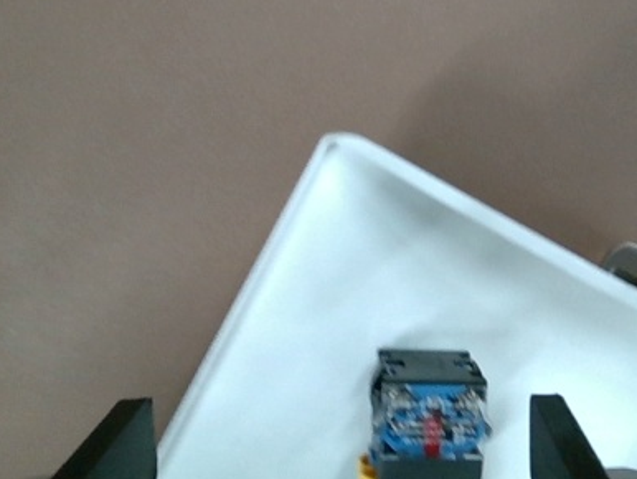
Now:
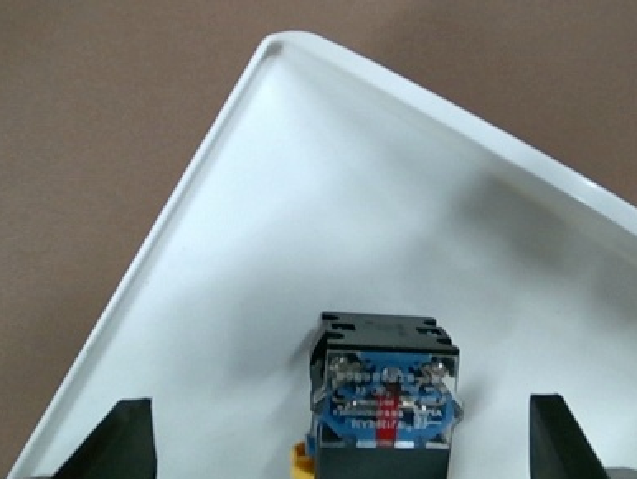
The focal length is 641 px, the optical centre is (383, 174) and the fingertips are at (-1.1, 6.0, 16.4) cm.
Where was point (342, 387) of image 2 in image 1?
[396, 412]
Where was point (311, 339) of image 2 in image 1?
[370, 372]
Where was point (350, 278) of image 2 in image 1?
[398, 326]
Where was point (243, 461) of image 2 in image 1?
[321, 470]
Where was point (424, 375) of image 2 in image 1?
[460, 402]
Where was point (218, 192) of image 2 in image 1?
[291, 265]
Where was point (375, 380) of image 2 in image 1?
[422, 407]
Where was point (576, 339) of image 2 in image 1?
[586, 366]
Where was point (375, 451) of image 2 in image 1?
[424, 463]
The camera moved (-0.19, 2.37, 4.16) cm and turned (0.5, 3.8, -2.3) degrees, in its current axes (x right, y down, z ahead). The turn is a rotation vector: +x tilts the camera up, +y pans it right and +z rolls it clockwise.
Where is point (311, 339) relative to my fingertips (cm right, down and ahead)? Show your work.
In image 1: (370, 372)
Lens distortion: small
With the camera's turn undone = (370, 372) rotated by (-0.5, -3.8, 2.3) degrees = (319, 377)
Shift in y = 377 - 339 = 38 px
Pixels from centre = 377 - 174 = 203 px
Depth = (focal length * move down - pixels from centre * move ahead) / shift = (641 * 2.37 - 203 * 4.16) / 38 = (1519.17 - 844.48) / 38 = 674.69 / 38 = 17.8 cm
Right of the camera = (x - centre x) * depth / focal length = (311 - 383) * 17.8 / 641 = -2.0 cm
Down from the camera = (y - centre y) * depth / focal length = (339 - 174) * 17.8 / 641 = 4.6 cm
From the fingertips = (right, down, depth) - fingertips = (-2.0, 4.6, 17.8) - (-1.1, 6.0, 16.4) = (-0.9, -1.4, 1.4) cm
Between the fingers? no
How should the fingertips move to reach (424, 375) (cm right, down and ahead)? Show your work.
In image 1: (460, 402)
Lens distortion: small
With the camera's turn undone = (460, 402) rotated by (-0.5, -3.8, 2.3) degrees = (408, 409)
Shift in y = 409 - 375 = 34 px
Pixels from centre = 409 - 174 = 235 px
Depth = (focal length * move down - pixels from centre * move ahead) / shift = (641 * 2.37 - 235 * 4.16) / 34 = (1519.17 - 977.6) / 34 = 541.57 / 34 = 15.9 cm
Right of the camera = (x - centre x) * depth / focal length = (424 - 383) * 15.9 / 641 = 1.0 cm
Down from the camera = (y - centre y) * depth / focal length = (375 - 174) * 15.9 / 641 = 5.0 cm
From the fingertips = (right, down, depth) - fingertips = (1.0, 5.0, 15.9) - (-1.1, 6.0, 16.4) = (2.1, -1.0, -0.5) cm
Between the fingers? maybe
